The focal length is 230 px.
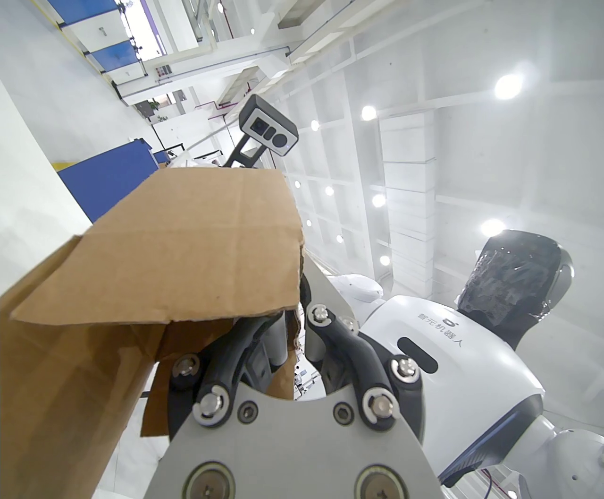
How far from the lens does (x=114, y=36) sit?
3.69 m

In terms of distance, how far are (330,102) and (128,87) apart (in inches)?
185.99

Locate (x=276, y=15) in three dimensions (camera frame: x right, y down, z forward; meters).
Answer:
(-0.377, -5.077, 4.453)

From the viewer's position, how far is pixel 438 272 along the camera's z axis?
15.152 feet

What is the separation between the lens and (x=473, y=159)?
320.4 centimetres

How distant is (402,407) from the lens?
0.06 meters

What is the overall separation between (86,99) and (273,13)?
4080 mm

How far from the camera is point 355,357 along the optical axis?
7.3cm

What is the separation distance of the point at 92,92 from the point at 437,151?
5864 mm

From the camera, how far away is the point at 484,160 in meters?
3.09

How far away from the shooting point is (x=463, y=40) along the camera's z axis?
2661mm

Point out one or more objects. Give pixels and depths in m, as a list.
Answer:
- high white coffered ceiling (424, 141): 3.588 m

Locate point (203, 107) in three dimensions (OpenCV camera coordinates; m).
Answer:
(-2.587, -4.194, 6.249)

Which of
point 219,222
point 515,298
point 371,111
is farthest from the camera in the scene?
point 371,111

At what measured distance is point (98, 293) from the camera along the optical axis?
6.8 cm

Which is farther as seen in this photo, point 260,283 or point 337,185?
point 337,185

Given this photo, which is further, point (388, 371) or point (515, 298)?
point (515, 298)

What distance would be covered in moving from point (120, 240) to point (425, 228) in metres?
4.91
